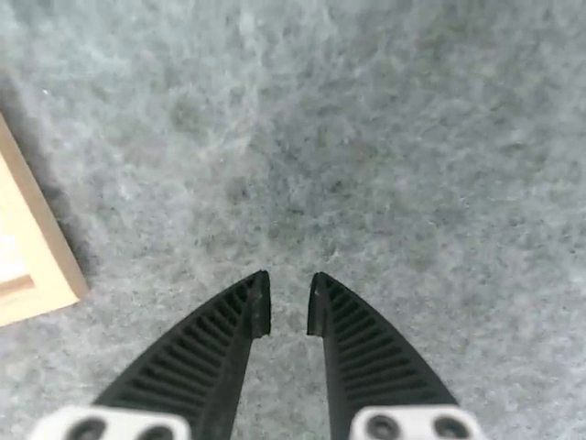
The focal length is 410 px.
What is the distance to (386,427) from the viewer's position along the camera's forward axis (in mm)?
74

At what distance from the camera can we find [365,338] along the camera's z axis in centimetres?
10.0

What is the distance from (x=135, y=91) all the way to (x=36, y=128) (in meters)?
0.033

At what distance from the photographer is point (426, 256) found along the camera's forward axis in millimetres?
137

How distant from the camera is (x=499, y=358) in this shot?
149 millimetres

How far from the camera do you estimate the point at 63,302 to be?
0.131m

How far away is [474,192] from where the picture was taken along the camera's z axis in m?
0.132

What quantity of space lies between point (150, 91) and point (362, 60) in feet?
0.205

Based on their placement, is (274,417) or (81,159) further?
(274,417)

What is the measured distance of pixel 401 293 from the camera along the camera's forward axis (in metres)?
0.141

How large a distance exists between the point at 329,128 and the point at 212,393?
80 millimetres

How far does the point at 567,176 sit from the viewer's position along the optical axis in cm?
13.1

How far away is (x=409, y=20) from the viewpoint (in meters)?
0.117

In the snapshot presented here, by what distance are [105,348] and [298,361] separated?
68 millimetres

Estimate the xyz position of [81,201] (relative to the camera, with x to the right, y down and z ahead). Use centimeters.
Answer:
(-7.0, -0.6, 13.1)

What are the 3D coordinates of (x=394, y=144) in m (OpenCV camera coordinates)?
(0.028, -0.023, 0.127)

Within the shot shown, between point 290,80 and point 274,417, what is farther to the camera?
point 274,417

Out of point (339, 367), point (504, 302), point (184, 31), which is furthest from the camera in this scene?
point (504, 302)

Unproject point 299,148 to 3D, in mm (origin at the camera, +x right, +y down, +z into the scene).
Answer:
(-1, -22, 127)

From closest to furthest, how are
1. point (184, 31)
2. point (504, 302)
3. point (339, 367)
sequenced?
point (339, 367), point (184, 31), point (504, 302)

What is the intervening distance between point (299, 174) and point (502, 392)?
110 mm

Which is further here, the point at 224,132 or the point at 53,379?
the point at 53,379

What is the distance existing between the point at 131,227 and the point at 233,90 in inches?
2.16
